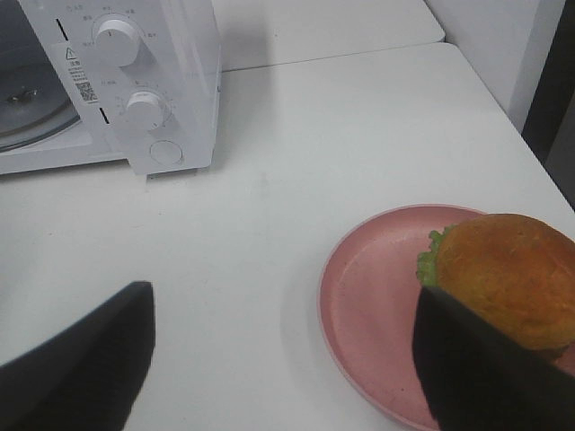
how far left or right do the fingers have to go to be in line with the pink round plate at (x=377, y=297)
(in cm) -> 8.2 centimetres right or so.
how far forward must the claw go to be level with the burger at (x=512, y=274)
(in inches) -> Around 5.3 inches to go.
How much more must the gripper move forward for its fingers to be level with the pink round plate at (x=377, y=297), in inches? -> The pink round plate at (x=377, y=297): 9.0 inches.
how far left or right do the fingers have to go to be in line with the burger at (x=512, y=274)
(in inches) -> It comes to 5.4 inches right.
